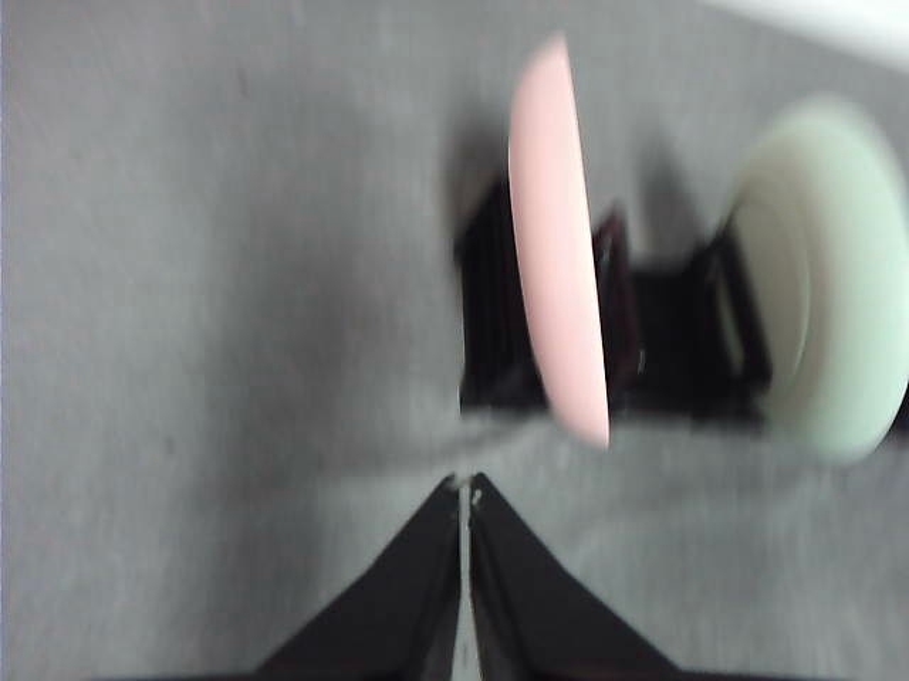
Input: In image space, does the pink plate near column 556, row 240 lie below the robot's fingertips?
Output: no
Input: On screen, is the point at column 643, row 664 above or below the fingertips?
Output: below
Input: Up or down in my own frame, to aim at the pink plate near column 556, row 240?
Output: up
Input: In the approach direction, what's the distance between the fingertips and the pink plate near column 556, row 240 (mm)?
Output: 141
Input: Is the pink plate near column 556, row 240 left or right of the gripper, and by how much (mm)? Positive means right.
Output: +34
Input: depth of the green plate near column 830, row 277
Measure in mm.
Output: 286
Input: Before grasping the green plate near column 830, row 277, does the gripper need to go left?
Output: no
